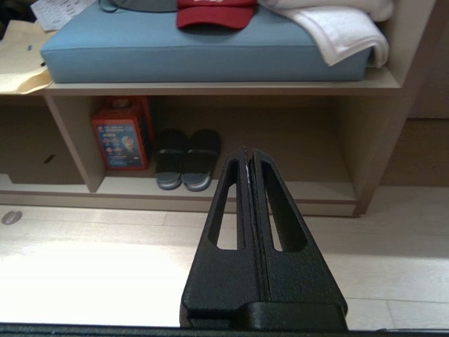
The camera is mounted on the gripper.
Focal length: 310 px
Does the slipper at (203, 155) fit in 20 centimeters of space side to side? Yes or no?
Yes
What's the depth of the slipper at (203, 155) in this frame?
39.3 inches
